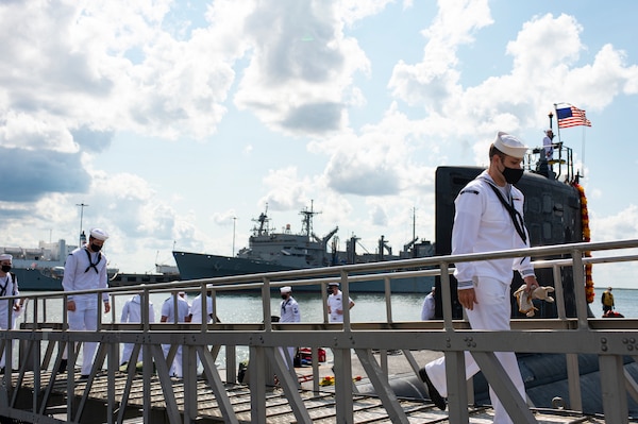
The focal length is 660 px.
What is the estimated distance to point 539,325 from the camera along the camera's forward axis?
18.8 ft

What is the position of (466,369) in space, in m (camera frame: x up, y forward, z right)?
(-1.13, 4.75, 1.06)

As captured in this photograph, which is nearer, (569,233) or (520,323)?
(520,323)

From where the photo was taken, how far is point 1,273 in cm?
1182

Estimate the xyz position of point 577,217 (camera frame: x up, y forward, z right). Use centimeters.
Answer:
(-10, 1294, 505)

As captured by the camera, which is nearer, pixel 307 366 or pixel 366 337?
pixel 366 337

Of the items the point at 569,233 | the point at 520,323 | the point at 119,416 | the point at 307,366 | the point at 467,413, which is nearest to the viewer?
the point at 467,413

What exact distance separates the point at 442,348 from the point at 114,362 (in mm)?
4371

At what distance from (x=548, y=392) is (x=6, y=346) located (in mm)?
8301

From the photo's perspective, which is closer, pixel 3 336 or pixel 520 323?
pixel 520 323

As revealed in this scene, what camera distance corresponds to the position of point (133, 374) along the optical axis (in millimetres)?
6910

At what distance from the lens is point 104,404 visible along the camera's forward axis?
7770mm

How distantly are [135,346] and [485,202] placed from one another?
4030 millimetres

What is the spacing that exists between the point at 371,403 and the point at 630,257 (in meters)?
3.17

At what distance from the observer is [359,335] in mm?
4988

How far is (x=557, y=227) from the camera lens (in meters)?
12.1

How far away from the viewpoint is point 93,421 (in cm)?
798

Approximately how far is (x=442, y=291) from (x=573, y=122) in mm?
14378

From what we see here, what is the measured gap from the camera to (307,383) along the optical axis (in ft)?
36.7

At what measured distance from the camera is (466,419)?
437 centimetres

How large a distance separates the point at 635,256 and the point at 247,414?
3723 millimetres

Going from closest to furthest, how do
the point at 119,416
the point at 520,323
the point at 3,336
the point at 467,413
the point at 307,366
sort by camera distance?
the point at 467,413 < the point at 520,323 < the point at 119,416 < the point at 3,336 < the point at 307,366

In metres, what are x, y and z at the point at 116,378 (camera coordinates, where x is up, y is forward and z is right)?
(-2.24, 8.88, -2.71)
